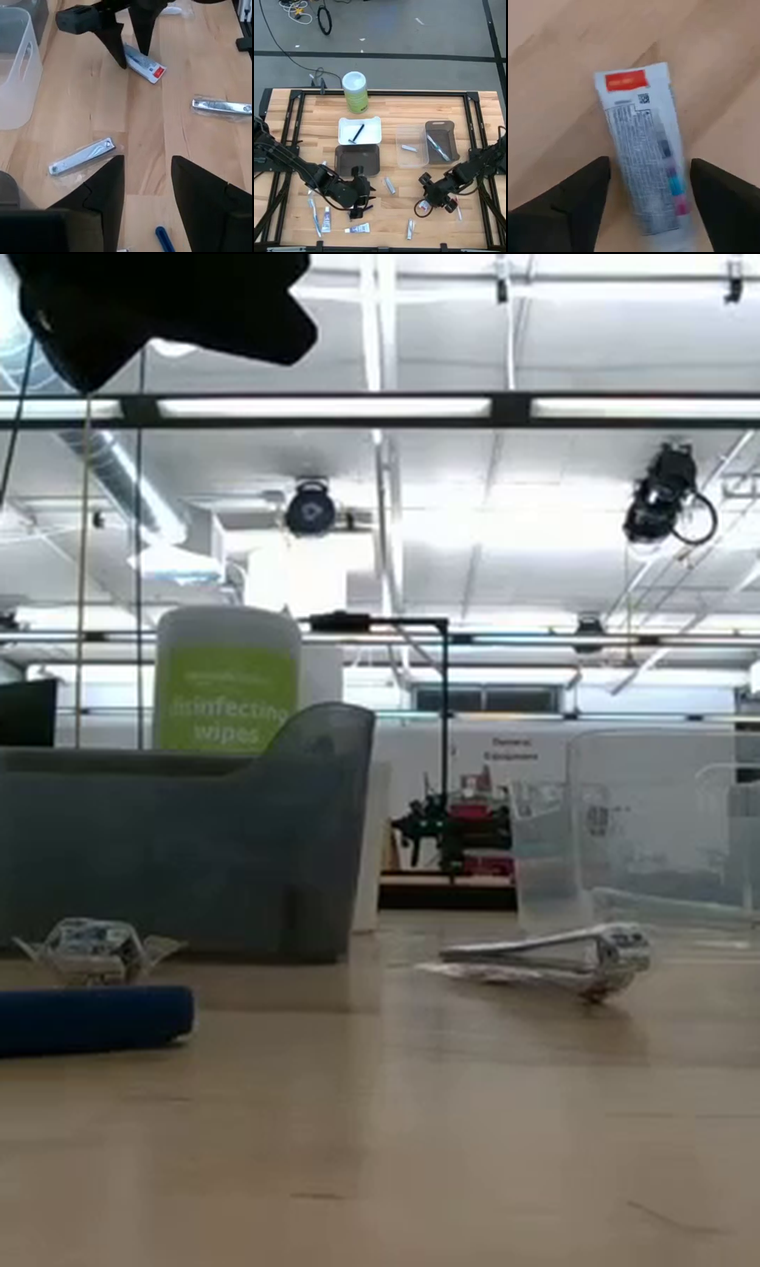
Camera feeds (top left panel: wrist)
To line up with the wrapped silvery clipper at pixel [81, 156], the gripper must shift left.
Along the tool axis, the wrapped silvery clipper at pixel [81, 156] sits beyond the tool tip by 14.3 centimetres.
